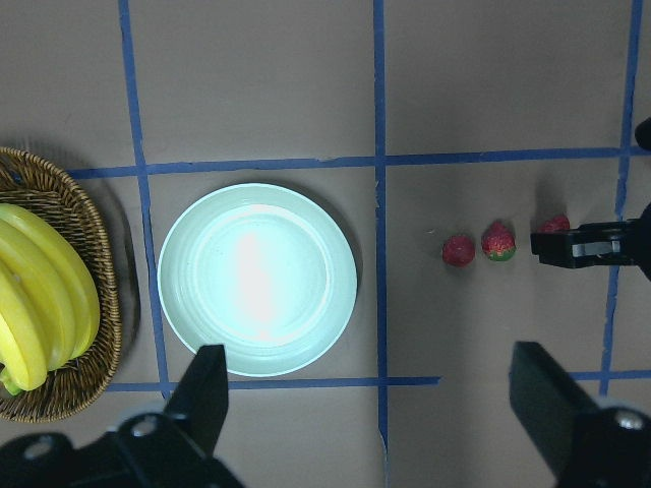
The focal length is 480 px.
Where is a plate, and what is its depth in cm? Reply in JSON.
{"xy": [258, 275], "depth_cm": 48.6}
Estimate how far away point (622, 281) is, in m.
0.489
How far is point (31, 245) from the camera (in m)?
0.429
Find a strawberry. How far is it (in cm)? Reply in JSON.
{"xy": [498, 241], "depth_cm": 45.6}
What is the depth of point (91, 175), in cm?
47.6
